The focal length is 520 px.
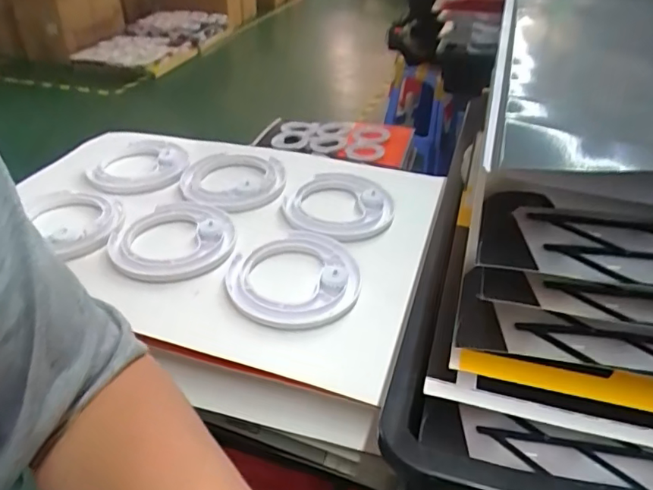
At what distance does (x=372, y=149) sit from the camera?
68.67 inches

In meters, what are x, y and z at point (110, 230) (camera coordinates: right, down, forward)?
(-0.240, -0.016, 0.575)

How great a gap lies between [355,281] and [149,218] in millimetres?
255

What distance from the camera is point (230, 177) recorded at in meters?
0.663

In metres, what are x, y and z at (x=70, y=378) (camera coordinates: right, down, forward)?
(-0.138, 0.072, 0.280)

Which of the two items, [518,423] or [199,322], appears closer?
[518,423]

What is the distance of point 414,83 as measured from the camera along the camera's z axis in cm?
200.3

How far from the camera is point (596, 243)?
0.748 feet

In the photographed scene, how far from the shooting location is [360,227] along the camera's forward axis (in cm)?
59.0

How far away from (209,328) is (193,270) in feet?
0.198

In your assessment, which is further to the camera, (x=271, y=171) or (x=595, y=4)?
(x=271, y=171)

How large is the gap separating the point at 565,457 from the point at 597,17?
14.61 inches

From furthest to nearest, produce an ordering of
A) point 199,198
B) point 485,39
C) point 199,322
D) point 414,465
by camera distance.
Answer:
point 485,39 > point 199,198 > point 199,322 > point 414,465

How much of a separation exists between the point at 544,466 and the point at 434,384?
64 mm

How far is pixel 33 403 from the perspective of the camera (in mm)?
265

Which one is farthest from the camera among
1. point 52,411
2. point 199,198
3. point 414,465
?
point 199,198

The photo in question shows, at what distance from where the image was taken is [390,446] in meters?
0.260

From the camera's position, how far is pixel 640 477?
248 mm

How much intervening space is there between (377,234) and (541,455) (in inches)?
14.03

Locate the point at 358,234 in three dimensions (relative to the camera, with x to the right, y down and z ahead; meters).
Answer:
(0.036, -0.012, 0.583)

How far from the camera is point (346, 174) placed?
66.2 centimetres

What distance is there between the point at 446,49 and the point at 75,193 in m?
0.619
